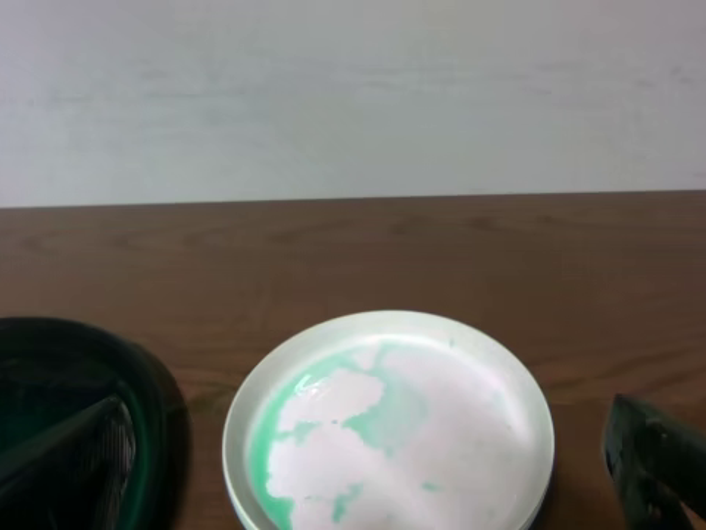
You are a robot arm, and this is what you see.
Is the plate at (387, 433) positioned to the left or right of the gripper in this frame? Tell me briefly.
Answer:
Looks like right.
What forward distance along the tool axis separates the fingertips from the plate at (387, 433)? Measure in centimeters. Tell me briefly.
Answer:
14.8 centimetres forward.
